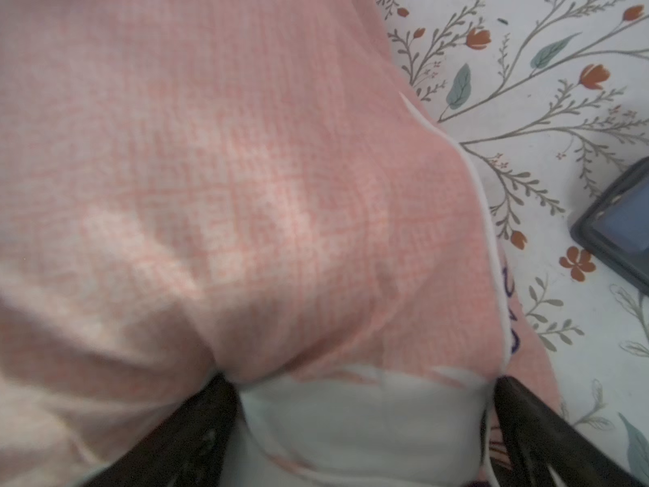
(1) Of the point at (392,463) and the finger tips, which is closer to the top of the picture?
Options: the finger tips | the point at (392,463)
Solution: the finger tips
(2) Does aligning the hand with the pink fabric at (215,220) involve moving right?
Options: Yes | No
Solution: No
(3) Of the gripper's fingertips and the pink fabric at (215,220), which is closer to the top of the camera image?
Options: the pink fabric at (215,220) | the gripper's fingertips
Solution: the pink fabric at (215,220)
